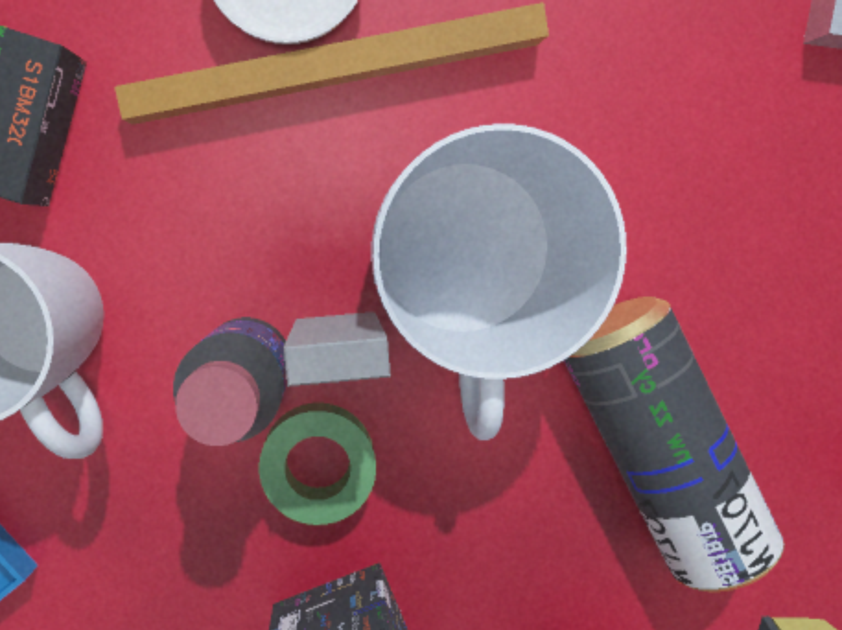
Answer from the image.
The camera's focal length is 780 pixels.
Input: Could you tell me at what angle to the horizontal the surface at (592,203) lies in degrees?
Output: 89°.
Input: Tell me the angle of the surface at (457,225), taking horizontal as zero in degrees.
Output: 0°.
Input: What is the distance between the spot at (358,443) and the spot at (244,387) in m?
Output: 0.10 m.
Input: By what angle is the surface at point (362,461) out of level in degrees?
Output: 0°.
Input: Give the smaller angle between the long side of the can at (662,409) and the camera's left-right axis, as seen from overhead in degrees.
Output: 62°.
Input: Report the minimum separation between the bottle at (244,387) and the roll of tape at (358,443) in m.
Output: 0.01 m.
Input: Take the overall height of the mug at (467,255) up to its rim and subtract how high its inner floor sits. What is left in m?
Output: 0.08 m.
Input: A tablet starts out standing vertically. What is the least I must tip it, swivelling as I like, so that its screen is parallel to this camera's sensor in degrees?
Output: 81°.
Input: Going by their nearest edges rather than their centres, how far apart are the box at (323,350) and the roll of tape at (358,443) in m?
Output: 0.03 m.
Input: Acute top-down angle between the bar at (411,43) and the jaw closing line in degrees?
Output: 11°.
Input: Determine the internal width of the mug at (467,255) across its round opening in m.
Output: 0.09 m.
